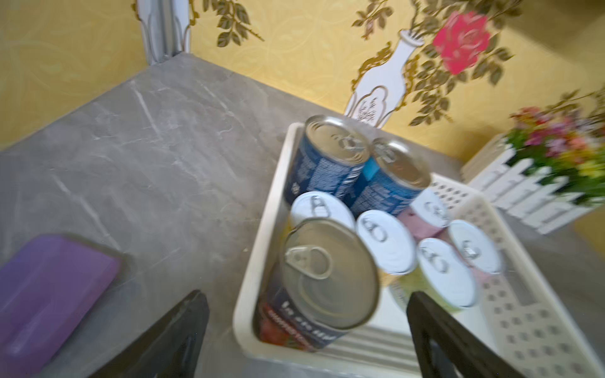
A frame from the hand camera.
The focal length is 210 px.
Please identify which of pixel (78, 272) and pixel (532, 85) is nearest the camera.
=> pixel (78, 272)
Tell me how much more distant pixel (212, 52) is than pixel (80, 353). Report lengths in mm.
=> 369 mm
I need to know: is pixel (429, 306) nearer the camera than pixel (410, 69) is?
=> yes
Camera-to-pixel (129, 222) range in mm?
=> 226 mm
